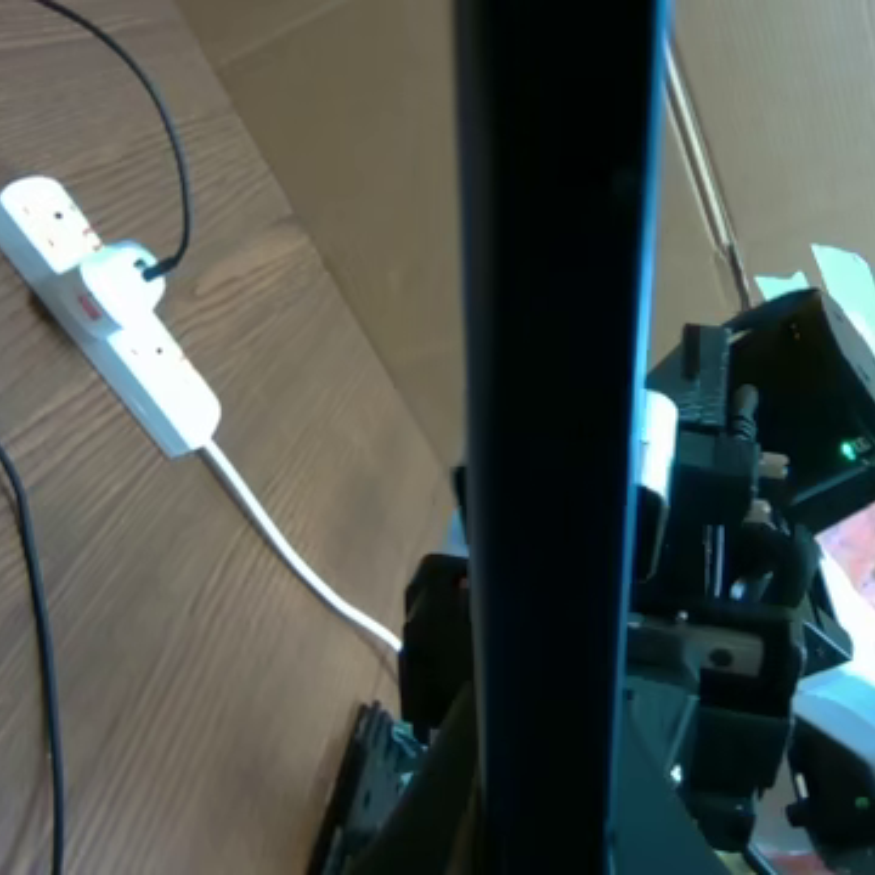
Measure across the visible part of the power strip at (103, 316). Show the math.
True size ≈ 6.3 cm
Edge pixels: (75, 339), (149, 280)
Size in the image = √((149 - 75)² + (339 - 280)²) = 95 px
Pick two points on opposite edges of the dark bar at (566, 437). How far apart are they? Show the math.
True size ≈ 1.1 cm
Edge pixels: (467, 437), (633, 437)
Size in the image = 633 - 467 = 166 px
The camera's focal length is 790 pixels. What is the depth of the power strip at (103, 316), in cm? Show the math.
Distance = focal length × true size / size in the image = 790 × 6.3 / 95 = 52.4 cm
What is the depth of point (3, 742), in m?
0.403
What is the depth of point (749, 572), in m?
0.271
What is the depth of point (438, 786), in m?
0.067
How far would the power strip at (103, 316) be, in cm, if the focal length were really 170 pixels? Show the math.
Distance = focal length × true size / size in the image = 170 × 6.3 / 95 = 11.3 cm
